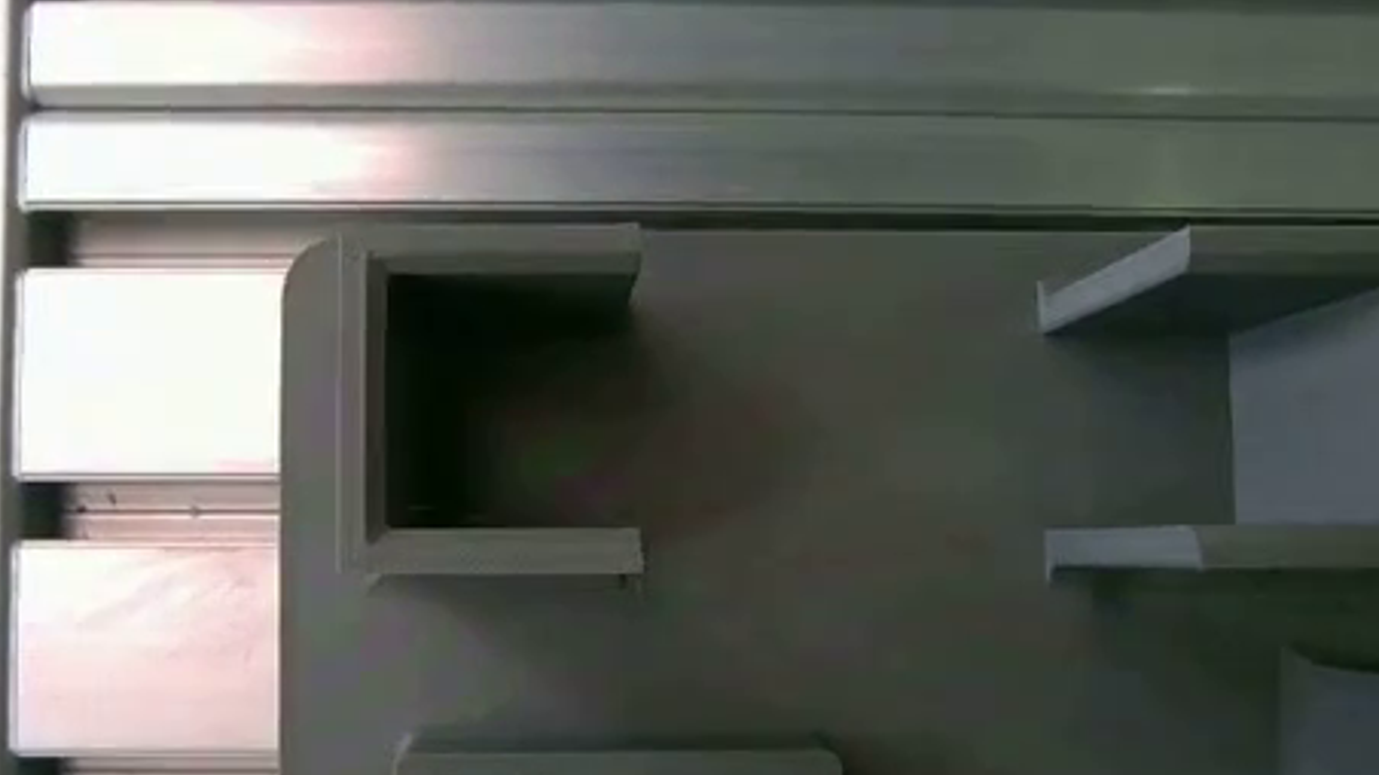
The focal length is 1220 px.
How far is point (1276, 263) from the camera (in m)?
0.136
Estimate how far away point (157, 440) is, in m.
0.177
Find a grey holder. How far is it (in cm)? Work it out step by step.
Pixel: (1343, 324)
Opposite edges: (1259, 226), (1265, 567)
Apparent size = sqrt((1265 - 1259)^2 + (567 - 226)^2) = 341 px
True size ≈ 3.9 cm
Depth = focal length * true size / apparent size = 1220 * 3.9 / 341 = 14.0 cm
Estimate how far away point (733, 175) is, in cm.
17.9
